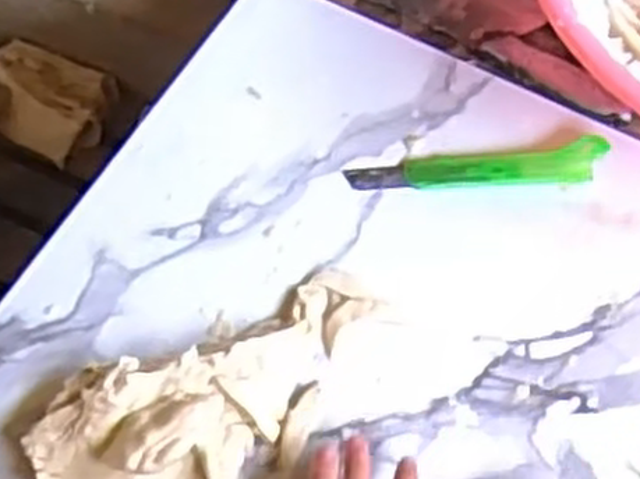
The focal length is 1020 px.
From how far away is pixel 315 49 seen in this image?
770 mm

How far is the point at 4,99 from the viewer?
119.7cm

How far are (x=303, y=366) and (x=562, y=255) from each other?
19.1 cm

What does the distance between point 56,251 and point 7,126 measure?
0.52m

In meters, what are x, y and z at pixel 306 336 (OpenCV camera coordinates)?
(-0.008, 0.062, 0.675)

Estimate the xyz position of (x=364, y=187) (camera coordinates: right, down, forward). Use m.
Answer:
(0.032, -0.037, 0.723)

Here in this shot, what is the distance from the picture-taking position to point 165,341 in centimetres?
69.2

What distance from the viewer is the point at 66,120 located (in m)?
1.19

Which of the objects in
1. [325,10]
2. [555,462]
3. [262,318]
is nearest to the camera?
[555,462]

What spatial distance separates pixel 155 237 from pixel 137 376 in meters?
0.12

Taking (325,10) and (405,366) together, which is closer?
(405,366)

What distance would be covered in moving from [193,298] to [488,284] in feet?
0.65

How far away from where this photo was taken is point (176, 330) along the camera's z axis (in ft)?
2.28

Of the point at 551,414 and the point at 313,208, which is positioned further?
the point at 313,208

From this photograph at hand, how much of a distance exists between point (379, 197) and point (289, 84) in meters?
0.12

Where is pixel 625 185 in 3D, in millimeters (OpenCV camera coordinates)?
(214, -37, 691)

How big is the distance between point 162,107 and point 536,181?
0.28 metres

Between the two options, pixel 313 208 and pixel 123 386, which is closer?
pixel 123 386

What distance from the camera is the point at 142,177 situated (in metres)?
0.74

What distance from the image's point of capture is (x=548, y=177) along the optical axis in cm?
70.5

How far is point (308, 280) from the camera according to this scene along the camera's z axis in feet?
2.28

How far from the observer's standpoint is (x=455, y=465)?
0.64 meters

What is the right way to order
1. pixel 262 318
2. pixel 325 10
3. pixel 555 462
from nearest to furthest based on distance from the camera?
pixel 555 462 → pixel 262 318 → pixel 325 10
